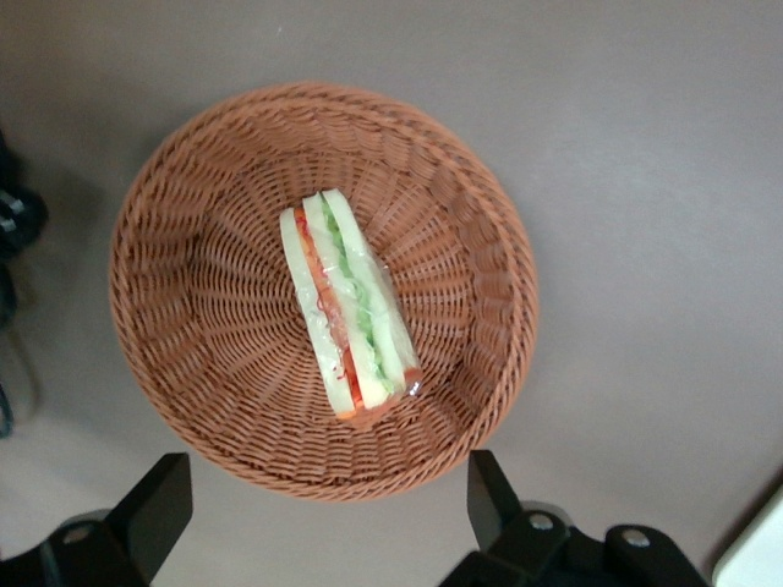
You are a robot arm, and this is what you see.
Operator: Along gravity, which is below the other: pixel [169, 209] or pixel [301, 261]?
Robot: pixel [169, 209]
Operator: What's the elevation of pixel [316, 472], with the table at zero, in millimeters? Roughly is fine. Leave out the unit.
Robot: 45
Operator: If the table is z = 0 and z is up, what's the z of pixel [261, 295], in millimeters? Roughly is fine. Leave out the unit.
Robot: 16
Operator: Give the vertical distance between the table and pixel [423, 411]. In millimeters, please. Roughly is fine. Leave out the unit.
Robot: 21
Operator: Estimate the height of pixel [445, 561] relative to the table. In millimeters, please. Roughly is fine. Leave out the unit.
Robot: 0
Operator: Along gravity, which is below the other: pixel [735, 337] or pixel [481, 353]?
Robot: pixel [735, 337]
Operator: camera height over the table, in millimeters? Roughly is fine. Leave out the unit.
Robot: 352
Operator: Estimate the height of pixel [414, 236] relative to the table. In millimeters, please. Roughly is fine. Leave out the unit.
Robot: 16
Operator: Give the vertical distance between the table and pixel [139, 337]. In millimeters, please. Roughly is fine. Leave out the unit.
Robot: 50
